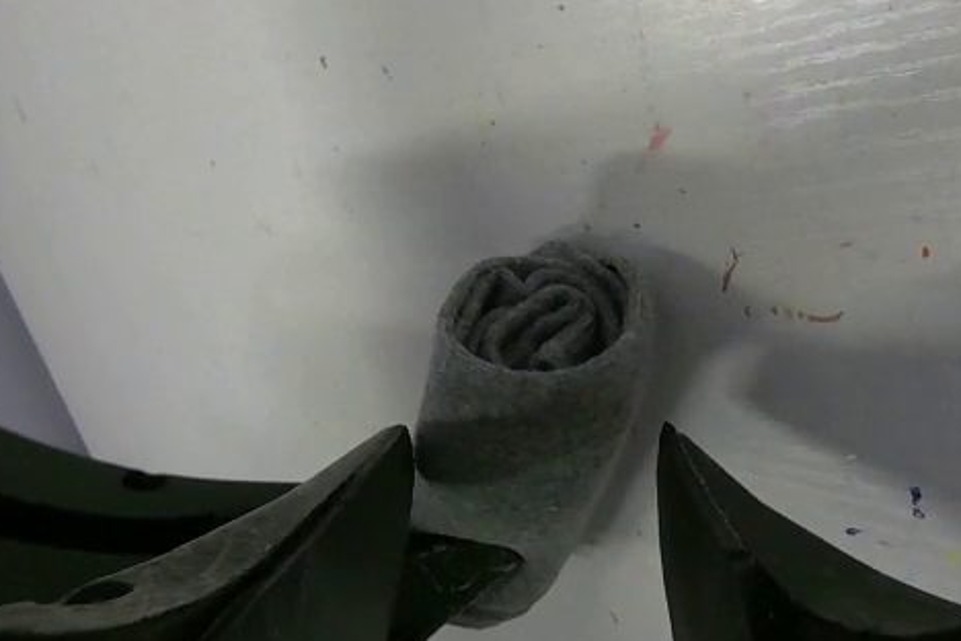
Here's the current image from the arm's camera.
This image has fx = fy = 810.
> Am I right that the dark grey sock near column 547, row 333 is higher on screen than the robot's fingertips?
Yes.
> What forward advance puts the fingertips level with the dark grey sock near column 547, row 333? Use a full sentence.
Only counting the approach direction, the dark grey sock near column 547, row 333 is forward of the fingertip plane by 1.7 centimetres.
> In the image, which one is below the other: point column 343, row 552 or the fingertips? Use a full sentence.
Point column 343, row 552 appears below the fingertips in the image.
